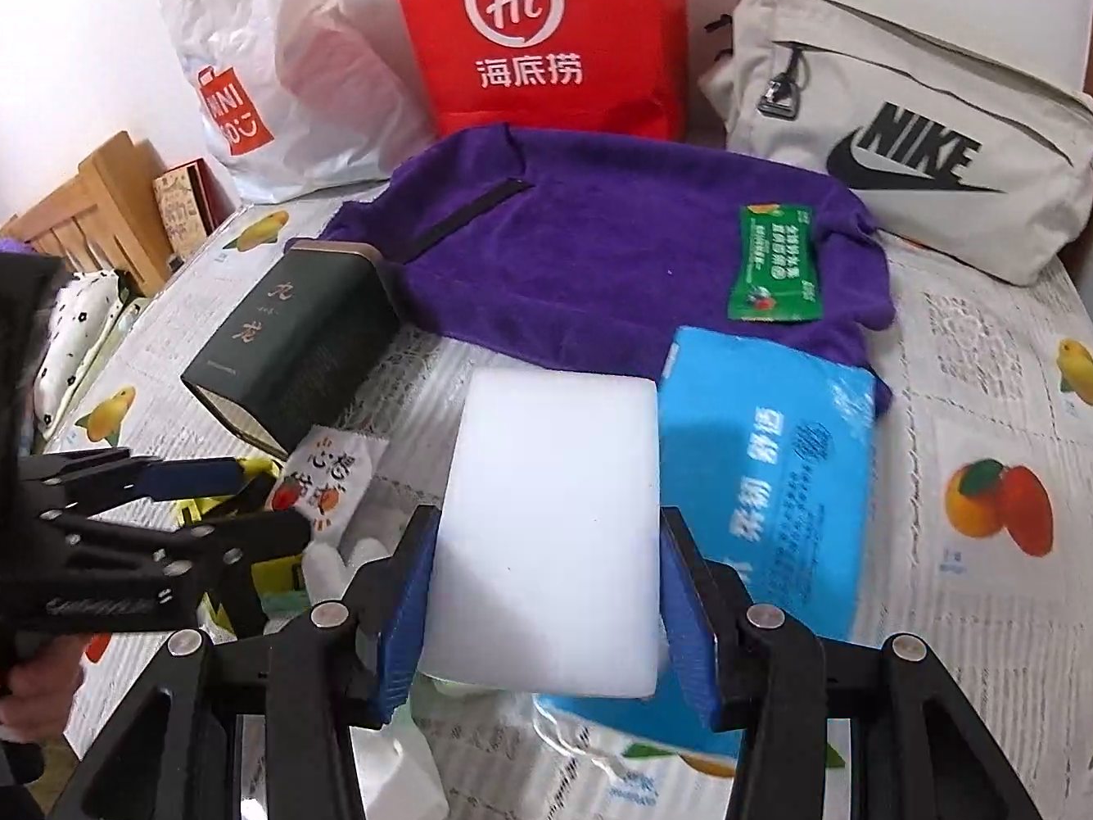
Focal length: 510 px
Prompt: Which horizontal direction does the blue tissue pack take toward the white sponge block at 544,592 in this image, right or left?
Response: left

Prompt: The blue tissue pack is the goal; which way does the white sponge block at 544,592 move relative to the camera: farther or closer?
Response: farther

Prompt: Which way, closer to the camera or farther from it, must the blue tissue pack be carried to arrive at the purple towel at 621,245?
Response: farther

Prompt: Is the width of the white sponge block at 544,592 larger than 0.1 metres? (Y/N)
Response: N

